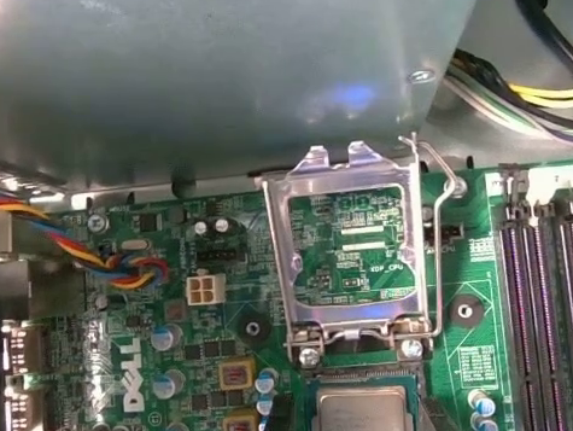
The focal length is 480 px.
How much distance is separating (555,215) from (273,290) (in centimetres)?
10.1

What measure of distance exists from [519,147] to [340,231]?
0.075m

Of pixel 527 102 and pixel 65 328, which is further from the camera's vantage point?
pixel 65 328

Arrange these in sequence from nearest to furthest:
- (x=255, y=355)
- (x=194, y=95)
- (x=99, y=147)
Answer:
(x=194, y=95) → (x=99, y=147) → (x=255, y=355)

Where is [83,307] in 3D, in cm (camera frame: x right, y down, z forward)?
(-7.5, 3.4, 18.1)

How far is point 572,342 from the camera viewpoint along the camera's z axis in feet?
0.496

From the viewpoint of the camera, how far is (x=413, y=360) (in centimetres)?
16.1

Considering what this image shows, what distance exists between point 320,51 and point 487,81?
8.5cm

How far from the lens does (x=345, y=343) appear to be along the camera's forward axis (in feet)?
0.542

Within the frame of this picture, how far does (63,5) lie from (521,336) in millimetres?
156

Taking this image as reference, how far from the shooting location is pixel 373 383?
160 mm

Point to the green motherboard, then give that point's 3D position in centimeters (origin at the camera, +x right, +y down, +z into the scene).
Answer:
[179, 338], at (-3.9, 4.5, 17.5)

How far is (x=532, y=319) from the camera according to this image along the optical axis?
15.4 centimetres

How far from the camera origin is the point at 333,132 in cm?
14.3

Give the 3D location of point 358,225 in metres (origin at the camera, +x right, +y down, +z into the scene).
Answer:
(0.026, 0.004, 0.171)

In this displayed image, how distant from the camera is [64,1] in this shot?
7.1 centimetres

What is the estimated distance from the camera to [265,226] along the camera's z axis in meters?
0.176
